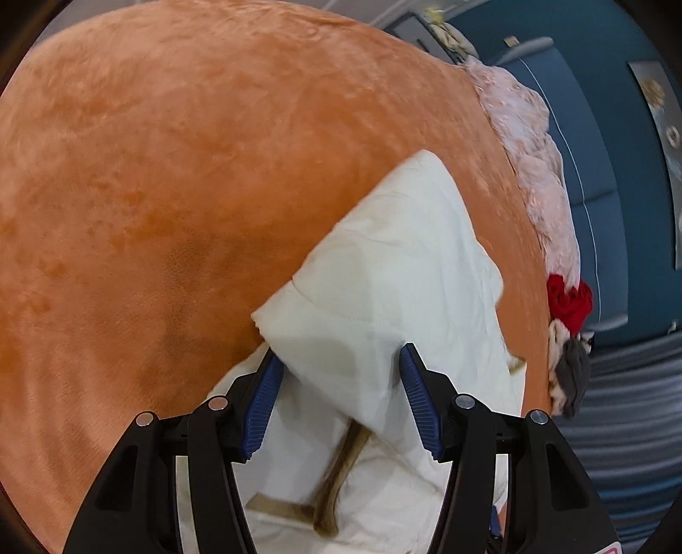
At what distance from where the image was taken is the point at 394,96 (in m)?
0.266

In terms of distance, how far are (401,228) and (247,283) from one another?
0.293ft

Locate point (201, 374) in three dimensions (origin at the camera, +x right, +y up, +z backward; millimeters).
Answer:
(-67, -41, -107)

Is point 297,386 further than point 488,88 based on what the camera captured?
No

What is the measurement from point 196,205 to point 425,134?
309mm

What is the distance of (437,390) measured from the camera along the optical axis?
85 millimetres

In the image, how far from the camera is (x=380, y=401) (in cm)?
11.9

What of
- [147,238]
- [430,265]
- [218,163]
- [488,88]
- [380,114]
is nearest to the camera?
[147,238]

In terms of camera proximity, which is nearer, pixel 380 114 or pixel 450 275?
pixel 450 275

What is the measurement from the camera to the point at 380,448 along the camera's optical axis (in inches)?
5.51

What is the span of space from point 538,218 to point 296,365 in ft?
3.771

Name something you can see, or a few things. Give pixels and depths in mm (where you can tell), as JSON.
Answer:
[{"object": "orange plush bedspread", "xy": [179, 178], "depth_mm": 108}, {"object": "blue headboard", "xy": [596, 128]}, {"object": "pale pink cloth", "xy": [533, 162], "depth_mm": 782}, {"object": "red cloth", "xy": [569, 300], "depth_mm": 925}, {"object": "large white garment", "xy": [396, 272], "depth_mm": 134}]

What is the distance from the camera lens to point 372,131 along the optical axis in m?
0.220

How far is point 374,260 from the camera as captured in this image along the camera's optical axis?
0.129 m

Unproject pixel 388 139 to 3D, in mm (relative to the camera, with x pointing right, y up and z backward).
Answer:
(46, 150, -236)

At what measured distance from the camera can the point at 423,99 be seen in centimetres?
33.0

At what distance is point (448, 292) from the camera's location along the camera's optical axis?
0.168 metres

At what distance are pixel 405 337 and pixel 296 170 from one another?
12.2 cm
